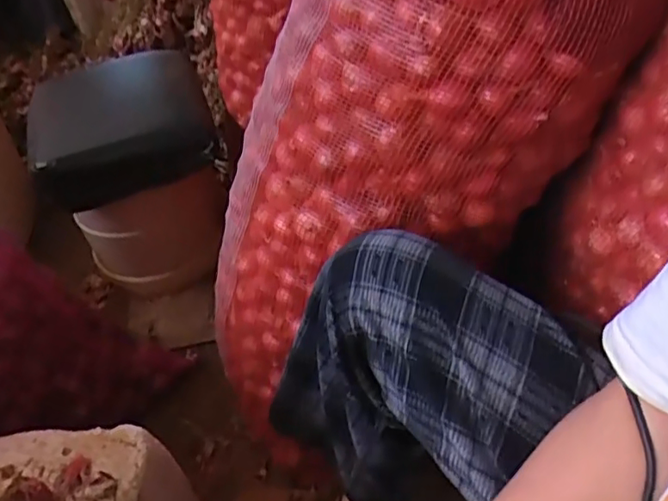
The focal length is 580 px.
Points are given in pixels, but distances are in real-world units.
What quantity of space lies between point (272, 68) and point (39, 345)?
0.49 m

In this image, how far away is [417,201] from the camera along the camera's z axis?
1.944ft

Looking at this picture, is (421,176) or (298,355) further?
(298,355)

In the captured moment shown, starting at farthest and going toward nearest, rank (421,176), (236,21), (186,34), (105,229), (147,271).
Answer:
(186,34), (147,271), (105,229), (236,21), (421,176)

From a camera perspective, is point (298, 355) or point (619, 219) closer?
point (619, 219)

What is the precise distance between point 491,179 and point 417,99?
0.11 m

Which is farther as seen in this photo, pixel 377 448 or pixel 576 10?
pixel 377 448

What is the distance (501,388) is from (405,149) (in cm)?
24.5

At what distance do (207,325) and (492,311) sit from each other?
87.4cm

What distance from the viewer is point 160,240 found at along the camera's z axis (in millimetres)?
1207

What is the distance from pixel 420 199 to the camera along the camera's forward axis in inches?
23.24

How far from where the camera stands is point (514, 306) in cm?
47.8

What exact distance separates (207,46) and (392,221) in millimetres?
1180

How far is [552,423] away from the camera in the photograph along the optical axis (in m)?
0.43

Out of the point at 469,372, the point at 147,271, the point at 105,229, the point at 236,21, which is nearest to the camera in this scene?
the point at 469,372

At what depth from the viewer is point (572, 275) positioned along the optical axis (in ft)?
2.33

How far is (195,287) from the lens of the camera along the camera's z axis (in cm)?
134.9

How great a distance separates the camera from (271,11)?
35.17 inches

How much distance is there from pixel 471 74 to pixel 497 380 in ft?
0.88

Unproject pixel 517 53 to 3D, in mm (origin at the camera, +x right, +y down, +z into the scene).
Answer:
(158, -170, 497)

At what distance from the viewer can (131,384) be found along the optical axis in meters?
0.97

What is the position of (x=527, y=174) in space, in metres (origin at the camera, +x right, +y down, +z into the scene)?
(0.197, -0.078, 0.587)

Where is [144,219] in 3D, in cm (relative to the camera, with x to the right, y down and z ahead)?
(-37.4, -6.2, 113.6)
